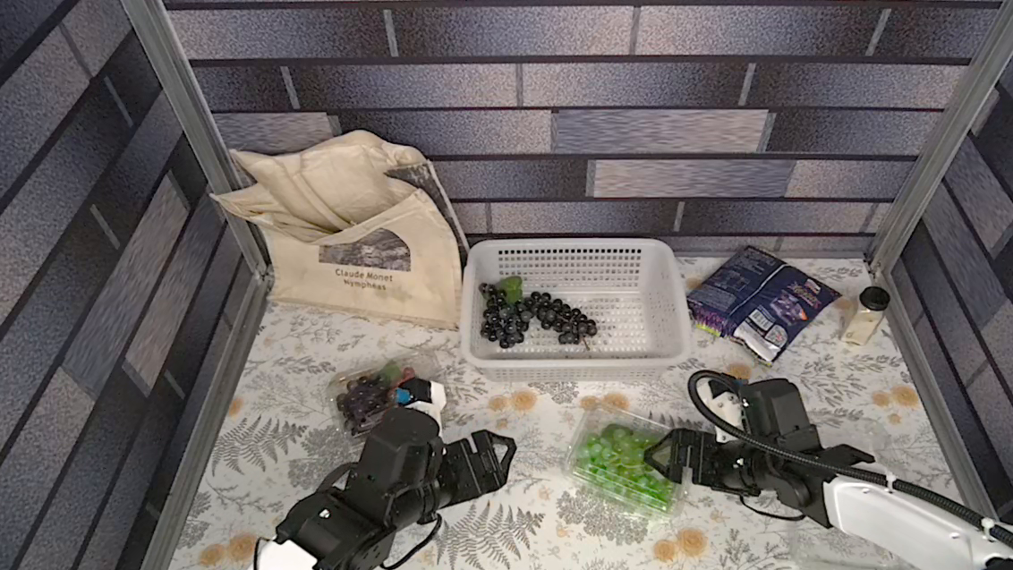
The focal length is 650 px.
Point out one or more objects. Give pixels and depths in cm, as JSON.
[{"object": "black grape bunch", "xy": [506, 310], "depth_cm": 104.7}, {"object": "dark purple grape bunch", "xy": [365, 397], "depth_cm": 96.0}, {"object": "beige canvas tote bag", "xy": [385, 244], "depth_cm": 108.3}, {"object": "small black-capped bottle", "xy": [872, 302], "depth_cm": 104.3}, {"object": "dark blue snack bag", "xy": [770, 306], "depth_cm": 110.7}]
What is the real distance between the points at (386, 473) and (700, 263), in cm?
81.5
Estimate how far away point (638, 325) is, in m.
1.135
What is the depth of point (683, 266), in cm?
122.9
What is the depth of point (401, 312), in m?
1.142
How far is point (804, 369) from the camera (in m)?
1.079
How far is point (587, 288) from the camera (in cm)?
117.2
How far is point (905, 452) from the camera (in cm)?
98.1
